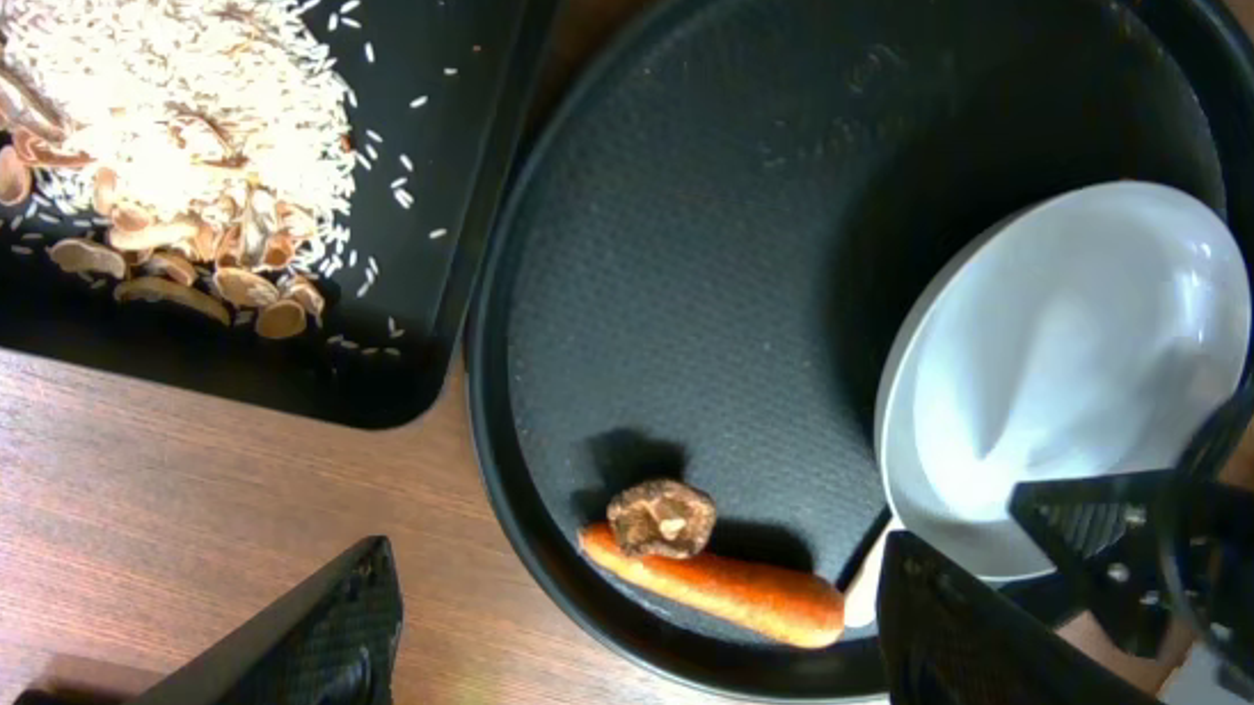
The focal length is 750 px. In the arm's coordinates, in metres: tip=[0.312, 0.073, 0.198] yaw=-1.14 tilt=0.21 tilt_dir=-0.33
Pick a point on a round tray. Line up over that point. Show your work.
Round tray: pixel (934, 60)
Going straight down, the gripper lands at: (564, 240)
Offset right in the picture ≈ 0.146 m
Offset up in the picture ≈ 0.069 m
Picture right, in the arm's axes = (cos(yaw), sin(yaw)) = (cos(-1.14), sin(-1.14)) = (0.418, -0.909)
Picture up, in the arm's axes = (-sin(yaw), cos(yaw)) = (0.909, 0.418)
Move = offset right × picture right + offset up × picture up = 0.146 × (0.418, -0.909) + 0.069 × (0.909, 0.418) = (0.124, -0.104) m
Goal = tip + move = (0.312, 0.073) + (0.124, -0.104) = (0.436, -0.031) m
Distance to move = √(0.124² + (-0.104)²) = 0.162 m
Already lined up (within 0.02 m)? 0.162 ≥ 0.02, so no
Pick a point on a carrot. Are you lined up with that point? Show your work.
Carrot: pixel (776, 603)
Going straight down, the gripper lands at: (564, 240)
Offset right in the picture ≈ 0.092 m
Offset up in the picture ≈ -0.167 m
Picture right, in the arm's axes = (cos(yaw), sin(yaw)) = (cos(-1.14), sin(-1.14)) = (0.418, -0.909)
Picture up, in the arm's axes = (-sin(yaw), cos(yaw)) = (0.909, 0.418)
Move = offset right × picture right + offset up × picture up = 0.092 × (0.418, -0.909) + (-0.167) × (0.909, 0.418) = (-0.113, -0.153) m
Goal = tip + move = (0.312, 0.073) + (-0.113, -0.153) = (0.199, -0.080) m
Distance to move = √((-0.113)² + (-0.153)²) = 0.190 m
Lined up (within 0.02 m)? 0.190 ≥ 0.02, so no
